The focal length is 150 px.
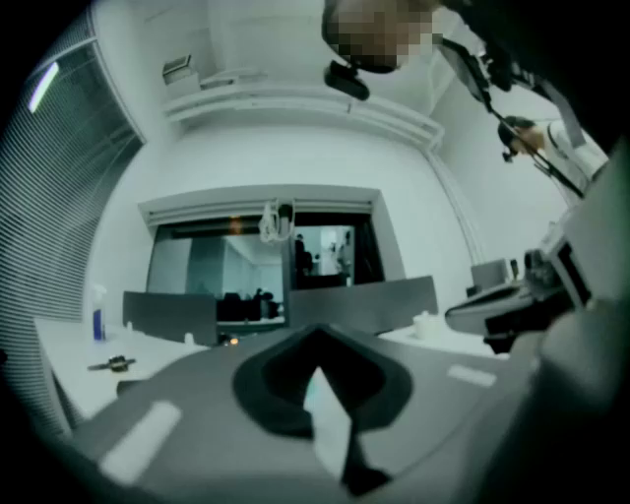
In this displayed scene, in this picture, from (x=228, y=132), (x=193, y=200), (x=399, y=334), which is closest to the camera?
(x=399, y=334)

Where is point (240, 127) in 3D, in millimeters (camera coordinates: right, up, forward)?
(-833, 1377, 1231)

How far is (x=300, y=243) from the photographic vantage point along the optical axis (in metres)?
1.419

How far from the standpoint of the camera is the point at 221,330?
125.3cm

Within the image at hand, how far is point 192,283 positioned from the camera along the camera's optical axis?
1239 mm

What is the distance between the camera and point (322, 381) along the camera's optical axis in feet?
0.965

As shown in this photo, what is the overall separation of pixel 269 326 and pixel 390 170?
1961mm

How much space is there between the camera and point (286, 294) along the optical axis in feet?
3.231

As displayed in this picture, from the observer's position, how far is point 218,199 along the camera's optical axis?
1.014m

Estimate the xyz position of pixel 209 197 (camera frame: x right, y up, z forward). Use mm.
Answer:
(-840, 436, 972)

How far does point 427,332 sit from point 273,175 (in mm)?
1284

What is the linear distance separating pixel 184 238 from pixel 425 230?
2.343 m

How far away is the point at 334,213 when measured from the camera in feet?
4.154

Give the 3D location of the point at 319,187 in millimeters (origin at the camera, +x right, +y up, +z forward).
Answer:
(20, 499, 1072)

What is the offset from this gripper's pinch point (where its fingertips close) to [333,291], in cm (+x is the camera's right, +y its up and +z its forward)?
(6.5, -12.1, 54.0)

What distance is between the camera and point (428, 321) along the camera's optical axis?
1.449 ft

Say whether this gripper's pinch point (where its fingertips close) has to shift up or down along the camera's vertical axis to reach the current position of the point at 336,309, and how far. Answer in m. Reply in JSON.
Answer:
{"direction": "down", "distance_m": 0.197}

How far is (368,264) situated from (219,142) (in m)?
1.899

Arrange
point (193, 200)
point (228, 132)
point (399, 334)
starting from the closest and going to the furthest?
1. point (399, 334)
2. point (193, 200)
3. point (228, 132)

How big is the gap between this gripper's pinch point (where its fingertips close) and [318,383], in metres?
0.313

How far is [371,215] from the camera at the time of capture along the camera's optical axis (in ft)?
4.244

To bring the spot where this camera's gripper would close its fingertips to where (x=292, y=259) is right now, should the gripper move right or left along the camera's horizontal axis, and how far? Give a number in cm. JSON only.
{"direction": "left", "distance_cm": 18.9}

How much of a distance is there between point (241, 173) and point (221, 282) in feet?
3.334

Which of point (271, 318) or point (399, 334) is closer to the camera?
point (399, 334)

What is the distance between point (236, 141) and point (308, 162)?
781mm

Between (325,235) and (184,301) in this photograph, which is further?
(325,235)
